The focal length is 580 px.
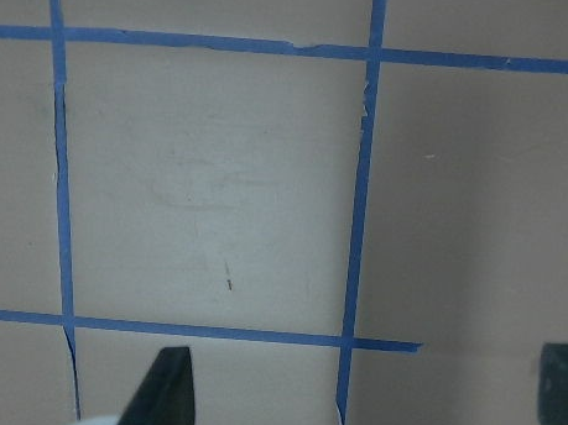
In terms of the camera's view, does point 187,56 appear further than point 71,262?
No

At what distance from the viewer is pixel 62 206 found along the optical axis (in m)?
0.48

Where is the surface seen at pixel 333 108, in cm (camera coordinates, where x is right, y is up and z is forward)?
(3.8, 7.9, 43.9)

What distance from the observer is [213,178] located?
1.510ft

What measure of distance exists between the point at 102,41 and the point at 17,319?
0.809 ft

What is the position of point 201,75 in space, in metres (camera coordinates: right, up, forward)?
(-0.062, 0.103, 0.442)

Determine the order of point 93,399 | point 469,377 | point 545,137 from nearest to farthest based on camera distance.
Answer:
point 545,137, point 469,377, point 93,399

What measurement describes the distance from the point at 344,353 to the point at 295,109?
0.685 ft

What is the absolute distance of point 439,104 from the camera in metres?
0.43

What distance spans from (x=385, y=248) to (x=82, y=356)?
27.7 cm

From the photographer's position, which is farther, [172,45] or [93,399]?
[93,399]

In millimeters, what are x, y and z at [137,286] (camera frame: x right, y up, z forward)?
(-121, -61, 490)

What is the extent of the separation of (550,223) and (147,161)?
1.053 ft

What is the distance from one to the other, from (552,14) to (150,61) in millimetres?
298

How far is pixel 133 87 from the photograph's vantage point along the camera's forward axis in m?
0.45

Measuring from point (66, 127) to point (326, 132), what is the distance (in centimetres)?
20.2

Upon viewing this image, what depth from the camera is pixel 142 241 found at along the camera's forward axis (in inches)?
18.88

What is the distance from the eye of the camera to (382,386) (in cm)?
49.3

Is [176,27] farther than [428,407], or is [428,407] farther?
[428,407]

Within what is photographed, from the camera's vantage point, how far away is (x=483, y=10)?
414 mm

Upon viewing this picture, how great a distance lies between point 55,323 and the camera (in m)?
0.51

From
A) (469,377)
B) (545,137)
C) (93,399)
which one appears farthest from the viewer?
(93,399)

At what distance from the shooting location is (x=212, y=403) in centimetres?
51.2
